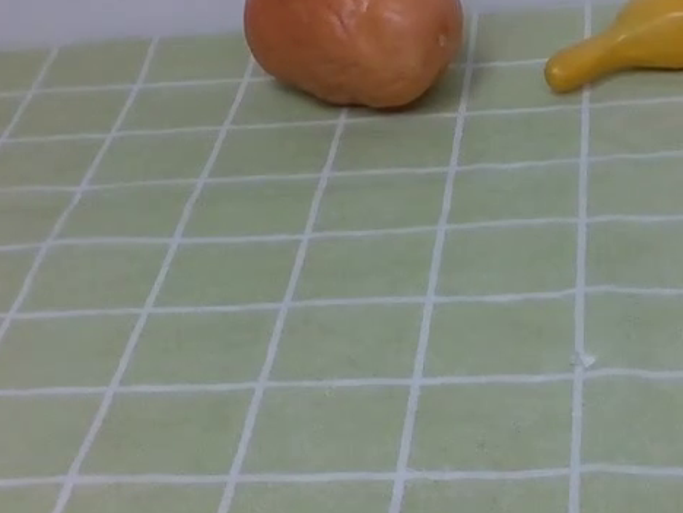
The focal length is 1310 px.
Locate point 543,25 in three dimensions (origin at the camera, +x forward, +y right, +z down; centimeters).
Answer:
(51.6, 7.9, -9.0)

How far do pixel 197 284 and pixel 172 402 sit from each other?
55 millimetres

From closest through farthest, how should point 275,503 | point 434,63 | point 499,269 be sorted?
point 275,503 → point 499,269 → point 434,63

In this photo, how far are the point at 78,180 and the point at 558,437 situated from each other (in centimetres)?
21.3

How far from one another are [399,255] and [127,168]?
0.384ft

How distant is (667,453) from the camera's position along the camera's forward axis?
0.31 m

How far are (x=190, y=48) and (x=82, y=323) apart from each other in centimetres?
18.2

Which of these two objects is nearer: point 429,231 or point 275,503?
point 275,503

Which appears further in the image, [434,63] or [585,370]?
[434,63]

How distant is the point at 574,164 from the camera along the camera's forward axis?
0.43 meters

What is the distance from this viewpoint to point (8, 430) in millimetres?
355

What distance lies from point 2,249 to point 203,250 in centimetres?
6.8

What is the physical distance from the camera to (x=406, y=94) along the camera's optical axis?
18.09 inches

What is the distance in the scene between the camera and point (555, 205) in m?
0.41

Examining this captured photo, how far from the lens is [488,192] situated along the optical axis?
1.383ft

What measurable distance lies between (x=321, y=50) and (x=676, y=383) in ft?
0.61

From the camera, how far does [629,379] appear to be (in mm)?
336

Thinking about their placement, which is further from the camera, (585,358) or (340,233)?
(340,233)

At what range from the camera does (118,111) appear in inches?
19.78

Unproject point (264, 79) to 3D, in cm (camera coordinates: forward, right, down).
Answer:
(50.8, -2.9, -6.7)

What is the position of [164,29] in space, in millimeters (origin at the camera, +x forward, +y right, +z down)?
(552, -72, -92)

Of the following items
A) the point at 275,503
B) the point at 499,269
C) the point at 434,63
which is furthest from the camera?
the point at 434,63

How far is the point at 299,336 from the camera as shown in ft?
1.22
